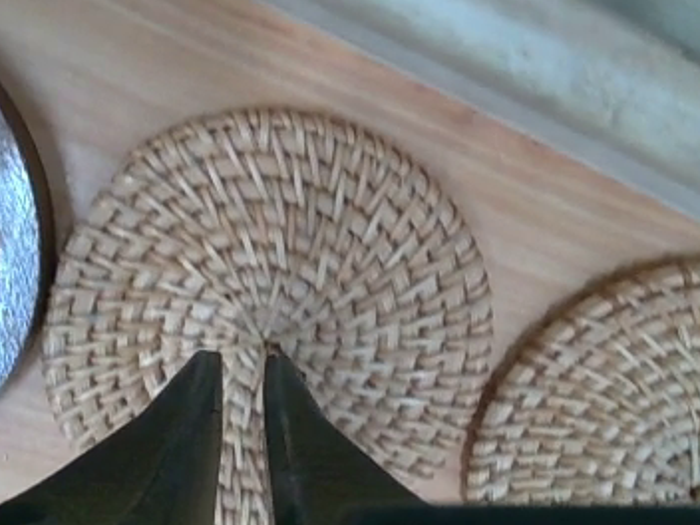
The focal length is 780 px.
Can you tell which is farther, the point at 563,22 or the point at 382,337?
the point at 382,337

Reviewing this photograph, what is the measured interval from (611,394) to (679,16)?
84 millimetres

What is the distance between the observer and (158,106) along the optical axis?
159 millimetres

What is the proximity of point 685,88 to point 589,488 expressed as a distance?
0.106 metres

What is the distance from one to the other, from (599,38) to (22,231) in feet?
0.367

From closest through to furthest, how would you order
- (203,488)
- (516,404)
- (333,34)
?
1. (203,488)
2. (333,34)
3. (516,404)

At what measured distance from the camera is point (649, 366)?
185 mm

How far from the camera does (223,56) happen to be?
6.25 inches

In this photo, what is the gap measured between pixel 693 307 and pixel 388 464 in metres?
0.078

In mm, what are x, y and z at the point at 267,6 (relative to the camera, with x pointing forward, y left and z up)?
(155, 17, 51)

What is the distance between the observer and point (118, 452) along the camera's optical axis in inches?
3.62

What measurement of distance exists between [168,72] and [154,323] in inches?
2.08

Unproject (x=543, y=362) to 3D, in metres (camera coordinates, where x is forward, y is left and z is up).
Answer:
(0.181, -0.044, -0.023)

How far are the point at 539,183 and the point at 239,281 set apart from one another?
0.226 feet

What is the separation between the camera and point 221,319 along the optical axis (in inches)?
6.51

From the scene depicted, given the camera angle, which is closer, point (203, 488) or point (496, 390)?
point (203, 488)

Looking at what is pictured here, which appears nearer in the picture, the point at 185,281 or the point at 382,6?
the point at 382,6

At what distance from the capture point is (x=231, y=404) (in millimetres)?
169

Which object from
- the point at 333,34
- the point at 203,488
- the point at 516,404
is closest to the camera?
the point at 203,488

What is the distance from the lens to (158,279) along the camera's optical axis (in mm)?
162

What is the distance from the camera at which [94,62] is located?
0.155m

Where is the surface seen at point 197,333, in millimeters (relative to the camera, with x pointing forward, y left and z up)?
(165, 33, -15)

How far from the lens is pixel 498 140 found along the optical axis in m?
0.170
